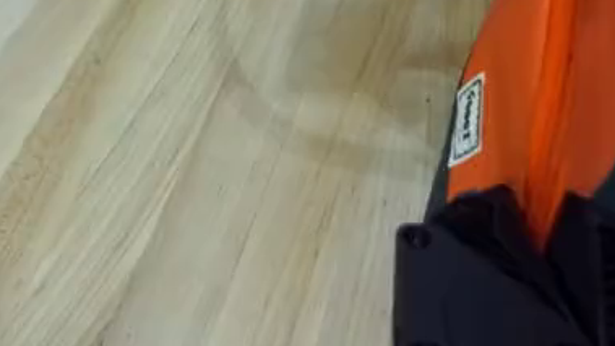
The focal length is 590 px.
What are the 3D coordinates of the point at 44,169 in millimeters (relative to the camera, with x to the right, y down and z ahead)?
(-132, -2, 320)

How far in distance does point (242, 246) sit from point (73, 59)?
16.2 centimetres

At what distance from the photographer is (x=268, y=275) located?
26.8 cm

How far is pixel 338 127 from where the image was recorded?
0.981 ft

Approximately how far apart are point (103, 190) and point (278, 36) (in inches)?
4.86

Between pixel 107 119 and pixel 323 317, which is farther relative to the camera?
pixel 107 119

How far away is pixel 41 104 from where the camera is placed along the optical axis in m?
0.342

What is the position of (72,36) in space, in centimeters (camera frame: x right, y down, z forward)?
(-13.6, -8.0, 36.5)

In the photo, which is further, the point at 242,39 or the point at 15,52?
the point at 15,52

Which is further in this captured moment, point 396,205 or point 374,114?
point 374,114

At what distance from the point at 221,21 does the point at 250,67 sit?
1.62 inches

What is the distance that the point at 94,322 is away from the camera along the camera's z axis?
0.896 feet

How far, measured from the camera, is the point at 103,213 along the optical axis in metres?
0.300

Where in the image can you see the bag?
(578, 38)

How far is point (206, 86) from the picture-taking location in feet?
1.075

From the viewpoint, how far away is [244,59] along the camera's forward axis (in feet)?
1.092

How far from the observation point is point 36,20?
377 millimetres

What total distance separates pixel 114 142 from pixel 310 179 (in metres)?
0.107
